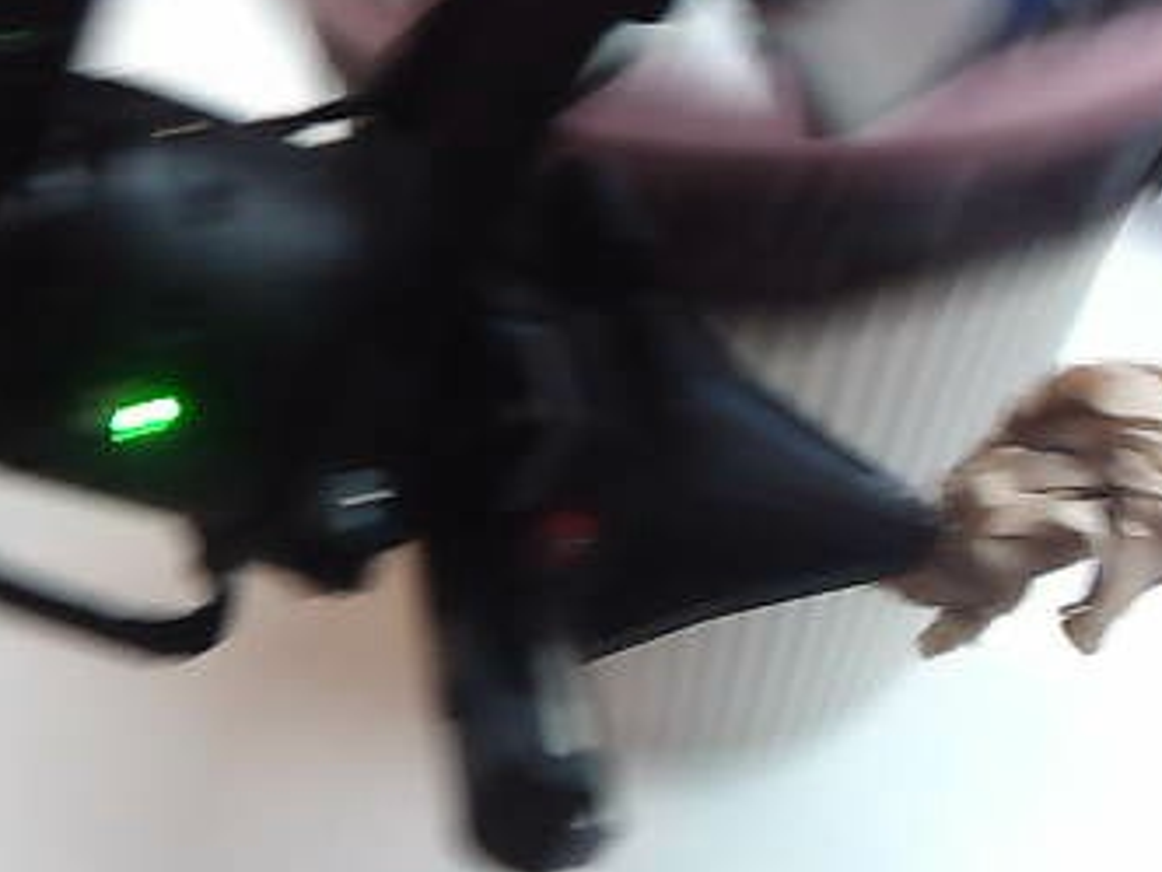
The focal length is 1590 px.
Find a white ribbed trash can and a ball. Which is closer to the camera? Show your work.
White ribbed trash can: at (901, 323), depth: about 34.6 cm
Ball: at (1104, 492), depth: about 26.9 cm
Comparison: 26.9 < 34.6
Closer to the camera: ball
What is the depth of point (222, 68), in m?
0.785
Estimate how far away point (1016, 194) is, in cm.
31.0
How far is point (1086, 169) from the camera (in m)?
0.312
